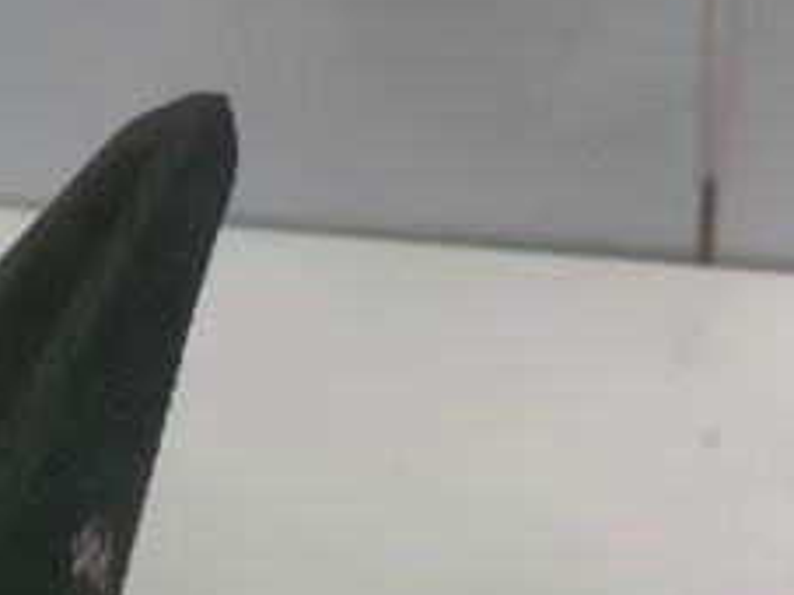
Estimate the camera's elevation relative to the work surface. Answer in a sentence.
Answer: The camera is 0.272m above the work surface.
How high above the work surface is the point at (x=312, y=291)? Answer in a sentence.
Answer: The point at (x=312, y=291) is 0.000m above the work surface.
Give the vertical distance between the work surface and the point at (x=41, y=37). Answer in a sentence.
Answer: The point at (x=41, y=37) is 0.076m above the work surface.
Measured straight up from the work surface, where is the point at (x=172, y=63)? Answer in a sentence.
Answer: Measured up from the work surface, the point at (x=172, y=63) is at 0.069m.
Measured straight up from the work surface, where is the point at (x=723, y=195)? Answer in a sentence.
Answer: The point at (x=723, y=195) is 0.027m above the work surface.
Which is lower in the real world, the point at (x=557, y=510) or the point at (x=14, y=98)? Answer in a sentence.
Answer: Of the point at (x=557, y=510) and the point at (x=14, y=98), the point at (x=557, y=510) is lower.
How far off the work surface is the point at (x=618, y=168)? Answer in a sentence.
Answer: Measured up from the work surface, the point at (x=618, y=168) is at 0.036m.
